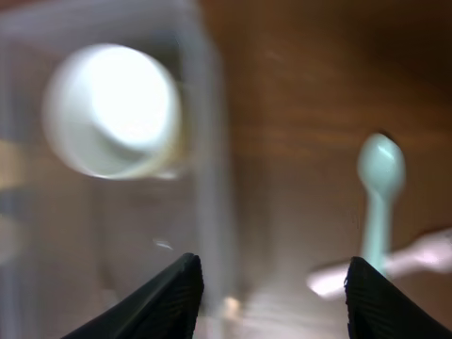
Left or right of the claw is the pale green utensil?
right

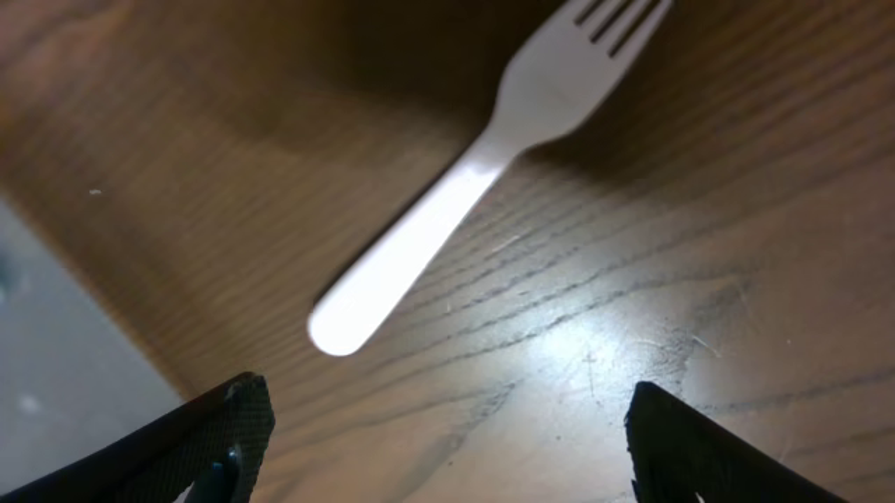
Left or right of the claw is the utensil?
right

